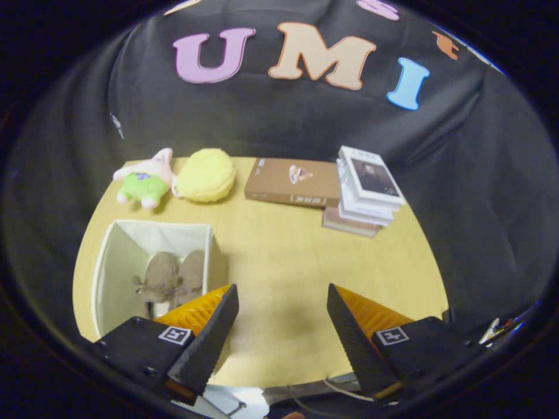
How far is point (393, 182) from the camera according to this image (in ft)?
1.78

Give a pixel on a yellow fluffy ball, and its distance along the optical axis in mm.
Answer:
(205,174), 460 mm

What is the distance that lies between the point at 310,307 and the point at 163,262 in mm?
324

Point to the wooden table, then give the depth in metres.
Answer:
(286,256), 0.434 metres

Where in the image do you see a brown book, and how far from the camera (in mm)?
(292, 182), 536 mm

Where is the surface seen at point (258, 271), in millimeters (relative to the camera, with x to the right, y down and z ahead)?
(-47, 155, 395)

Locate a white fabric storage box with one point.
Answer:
(114, 256)

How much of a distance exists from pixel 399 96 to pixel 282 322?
98.0 cm

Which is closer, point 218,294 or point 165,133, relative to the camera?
point 218,294

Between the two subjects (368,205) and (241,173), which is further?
(241,173)

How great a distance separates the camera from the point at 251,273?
390 millimetres

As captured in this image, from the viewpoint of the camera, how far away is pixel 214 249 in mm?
291

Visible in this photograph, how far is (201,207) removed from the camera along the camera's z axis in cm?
50.5

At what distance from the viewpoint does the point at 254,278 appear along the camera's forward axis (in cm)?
38.1

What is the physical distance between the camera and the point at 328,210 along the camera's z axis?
50.6cm

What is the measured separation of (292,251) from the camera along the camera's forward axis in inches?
17.59

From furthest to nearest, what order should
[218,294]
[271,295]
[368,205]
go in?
1. [368,205]
2. [271,295]
3. [218,294]

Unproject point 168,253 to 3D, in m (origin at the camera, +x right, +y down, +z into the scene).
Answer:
(-0.241, 0.105, 0.352)

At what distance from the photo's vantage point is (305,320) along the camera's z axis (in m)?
0.32

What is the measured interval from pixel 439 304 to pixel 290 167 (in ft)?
2.32

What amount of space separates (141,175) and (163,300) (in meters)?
0.38
